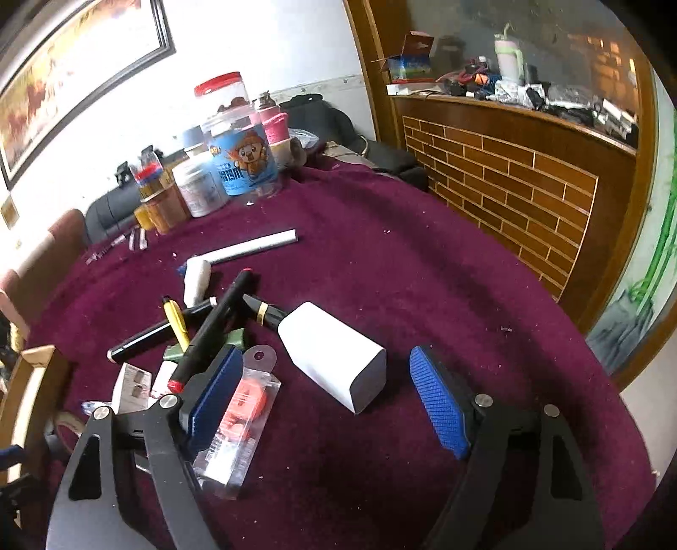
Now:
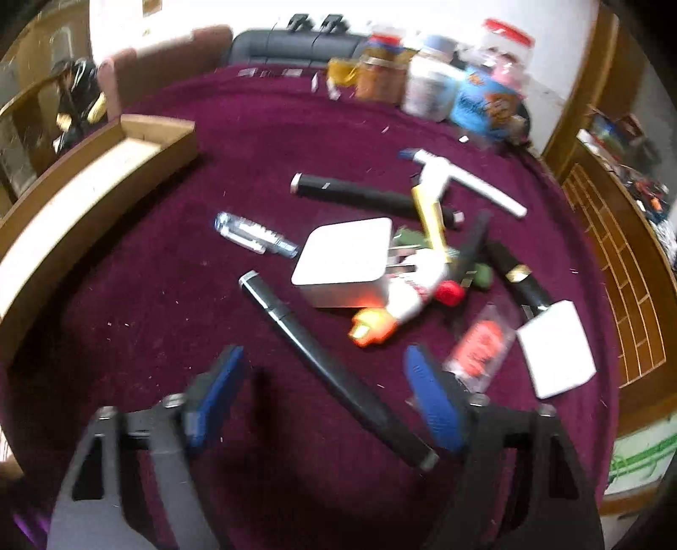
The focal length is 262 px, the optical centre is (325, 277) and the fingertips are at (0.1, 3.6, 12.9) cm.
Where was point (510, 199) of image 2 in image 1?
[283, 231]
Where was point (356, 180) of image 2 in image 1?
[150, 324]
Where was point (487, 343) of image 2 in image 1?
[236, 405]
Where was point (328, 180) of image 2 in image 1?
[131, 338]
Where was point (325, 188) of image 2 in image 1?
[126, 349]
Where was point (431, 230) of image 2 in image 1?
[178, 337]
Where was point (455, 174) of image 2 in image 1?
[219, 255]
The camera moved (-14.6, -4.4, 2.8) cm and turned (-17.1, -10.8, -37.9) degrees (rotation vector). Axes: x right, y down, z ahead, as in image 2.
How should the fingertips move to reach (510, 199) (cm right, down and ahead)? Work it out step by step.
In image 1: (283, 231)
Lens distortion: too large to triangulate
Depth ≈ 23.3 cm
Right of the camera ≈ 21.2 cm
Down from the camera ≈ -8.9 cm
Offset = (right, down, depth) - fingertips = (21.2, -8.9, 23.3) - (0.1, 3.6, 12.9) = (21.1, -12.5, 10.4) cm
Between the fingers? no
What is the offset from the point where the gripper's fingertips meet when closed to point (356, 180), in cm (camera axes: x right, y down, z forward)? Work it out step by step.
In image 1: (150, 324)
Lens distortion: too large to triangulate
Depth ≈ 23.1 cm
Right of the camera ≈ 2.9 cm
Down from the camera ≈ -9.0 cm
Offset = (right, down, depth) - fingertips = (2.9, -9.0, 23.1) - (0.1, 3.6, 12.9) = (2.8, -12.6, 10.2) cm
Between the fingers? no
